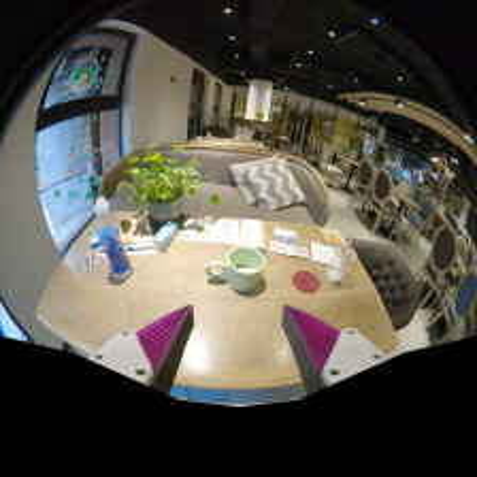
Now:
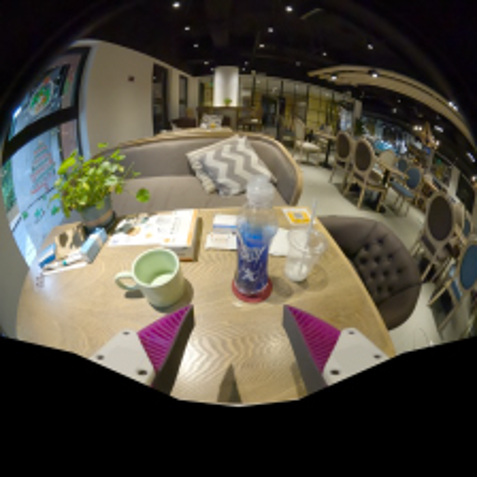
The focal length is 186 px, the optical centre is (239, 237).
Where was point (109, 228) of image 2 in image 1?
[178, 224]
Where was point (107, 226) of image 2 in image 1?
[177, 222]
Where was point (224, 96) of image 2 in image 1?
[257, 110]
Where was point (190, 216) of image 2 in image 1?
[258, 225]
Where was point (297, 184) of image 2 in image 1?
[326, 208]
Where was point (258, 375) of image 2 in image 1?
hidden
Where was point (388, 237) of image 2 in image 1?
[397, 261]
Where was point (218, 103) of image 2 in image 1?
[250, 115]
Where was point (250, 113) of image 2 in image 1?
[279, 130]
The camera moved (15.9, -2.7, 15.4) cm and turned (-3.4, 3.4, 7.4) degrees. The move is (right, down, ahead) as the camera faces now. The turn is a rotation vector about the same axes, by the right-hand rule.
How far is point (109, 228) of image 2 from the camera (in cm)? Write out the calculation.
Match in image 1: (178, 224)
Lens distortion: too large to triangulate
Estimated depth ~ 53.2 cm
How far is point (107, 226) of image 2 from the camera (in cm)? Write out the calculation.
Match in image 1: (177, 222)
Lens distortion: too large to triangulate
Estimated depth ~ 52.2 cm
